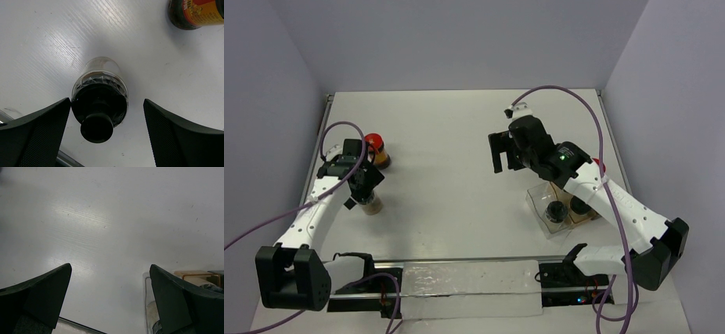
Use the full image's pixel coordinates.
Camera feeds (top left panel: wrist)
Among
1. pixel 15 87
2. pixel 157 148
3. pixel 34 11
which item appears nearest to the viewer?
pixel 157 148

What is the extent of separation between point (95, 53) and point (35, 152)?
0.164 meters

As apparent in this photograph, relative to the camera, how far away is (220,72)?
9.55 inches

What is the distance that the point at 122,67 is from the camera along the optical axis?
22.8 centimetres

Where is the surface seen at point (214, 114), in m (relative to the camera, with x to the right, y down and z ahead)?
(0.208, 0.061, 0.273)

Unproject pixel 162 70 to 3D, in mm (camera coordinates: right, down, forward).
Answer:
(87, -23, 235)

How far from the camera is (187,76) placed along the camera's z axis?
0.241 metres

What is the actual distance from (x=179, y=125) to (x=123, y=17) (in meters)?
0.177

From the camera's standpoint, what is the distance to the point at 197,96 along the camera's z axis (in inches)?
10.10

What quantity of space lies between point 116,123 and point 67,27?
157 mm

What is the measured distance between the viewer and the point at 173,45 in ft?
0.725

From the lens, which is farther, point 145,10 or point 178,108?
point 178,108

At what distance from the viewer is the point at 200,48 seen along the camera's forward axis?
22.5 centimetres

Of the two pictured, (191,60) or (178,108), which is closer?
(191,60)

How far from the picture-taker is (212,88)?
0.829 ft

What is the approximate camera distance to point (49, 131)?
103mm

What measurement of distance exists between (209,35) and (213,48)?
2.6 centimetres
